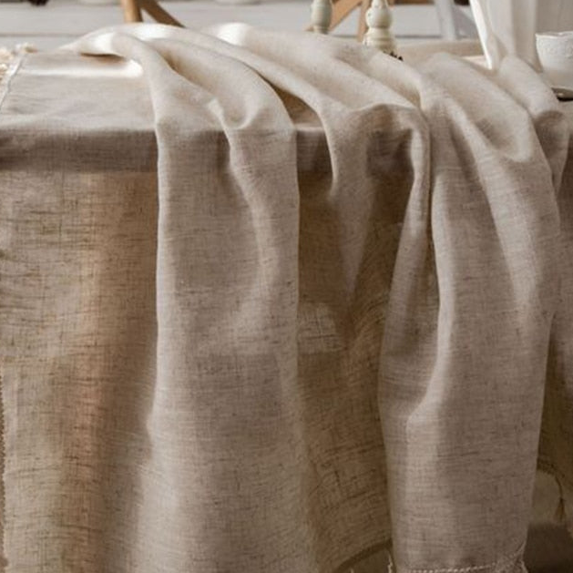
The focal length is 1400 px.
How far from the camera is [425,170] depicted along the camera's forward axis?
1302 millimetres

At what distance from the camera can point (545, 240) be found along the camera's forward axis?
1.30 metres

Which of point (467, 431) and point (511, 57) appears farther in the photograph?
point (511, 57)

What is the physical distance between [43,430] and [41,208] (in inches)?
8.7

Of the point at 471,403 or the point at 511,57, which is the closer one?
the point at 471,403

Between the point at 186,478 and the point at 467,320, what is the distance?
300mm

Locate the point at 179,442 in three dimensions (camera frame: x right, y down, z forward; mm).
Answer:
(-99, 143, 1288)

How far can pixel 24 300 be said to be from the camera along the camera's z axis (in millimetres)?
1311

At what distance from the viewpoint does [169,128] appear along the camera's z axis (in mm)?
1265

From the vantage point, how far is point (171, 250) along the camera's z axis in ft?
4.16

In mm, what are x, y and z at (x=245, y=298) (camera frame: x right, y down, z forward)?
(-38, 11, 1288)

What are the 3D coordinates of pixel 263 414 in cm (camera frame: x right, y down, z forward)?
(-2, 12, 129)

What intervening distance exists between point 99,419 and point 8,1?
6.30ft

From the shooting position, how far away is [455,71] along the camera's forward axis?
1488 millimetres

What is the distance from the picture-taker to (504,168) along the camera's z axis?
1288 mm

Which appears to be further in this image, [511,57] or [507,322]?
[511,57]

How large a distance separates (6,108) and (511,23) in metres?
0.68

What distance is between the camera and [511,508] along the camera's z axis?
4.45 ft

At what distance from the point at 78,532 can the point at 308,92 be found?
489 millimetres

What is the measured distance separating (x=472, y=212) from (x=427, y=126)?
0.09 metres

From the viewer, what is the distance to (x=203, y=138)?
4.17 ft
